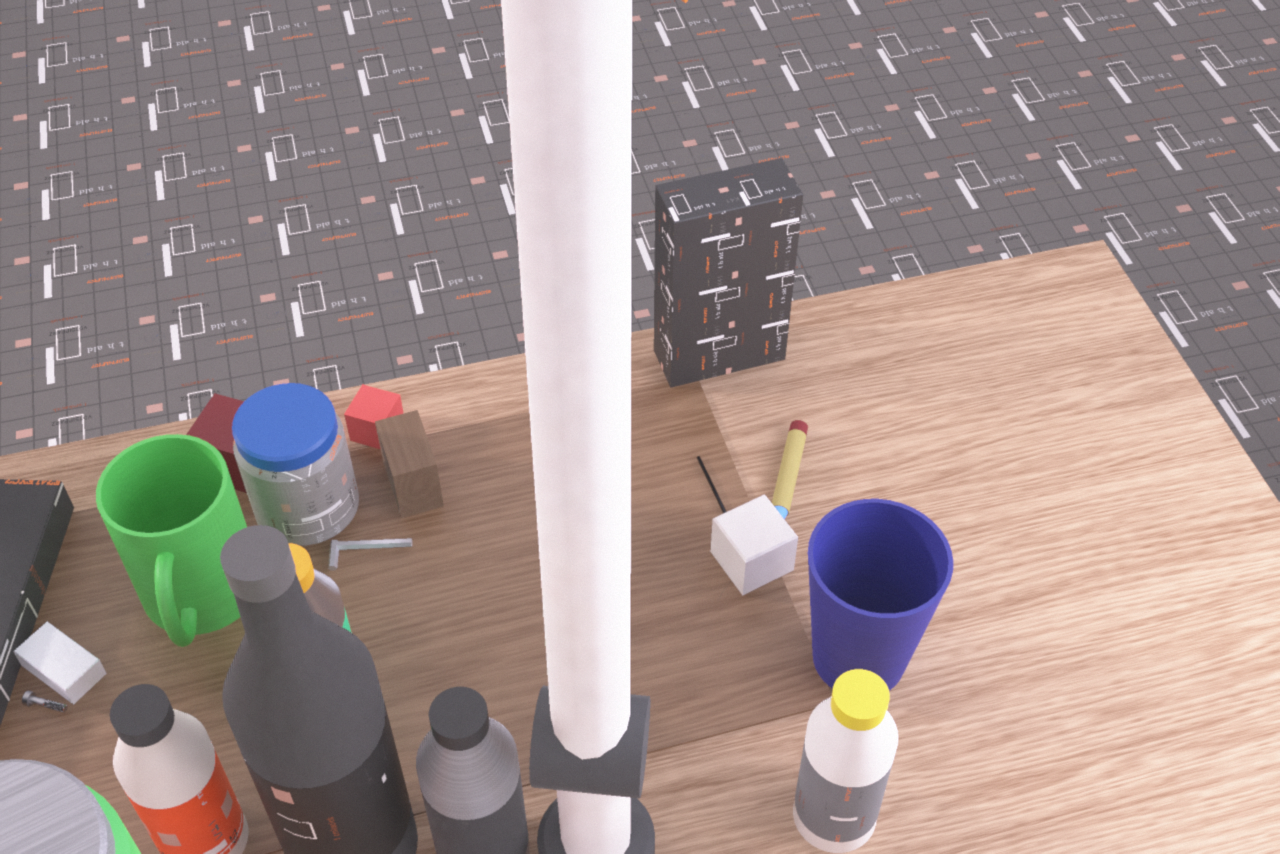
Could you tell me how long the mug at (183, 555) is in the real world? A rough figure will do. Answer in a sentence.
Along its longest axis, the mug at (183, 555) measures 13 cm.
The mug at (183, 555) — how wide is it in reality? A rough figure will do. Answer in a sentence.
The estimated width of the mug at (183, 555) is 8 cm.
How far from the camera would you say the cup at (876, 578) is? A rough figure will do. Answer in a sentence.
From the viewpoint of this photo, the cup at (876, 578) is 97 cm away.
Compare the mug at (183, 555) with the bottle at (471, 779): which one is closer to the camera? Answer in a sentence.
When the mug at (183, 555) and the bottle at (471, 779) are compared by distance to the camera, the closer is the bottle.
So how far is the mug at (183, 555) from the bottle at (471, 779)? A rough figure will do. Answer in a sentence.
Measured in 3D, the distance from the mug at (183, 555) to the bottle at (471, 779) is 26 cm.
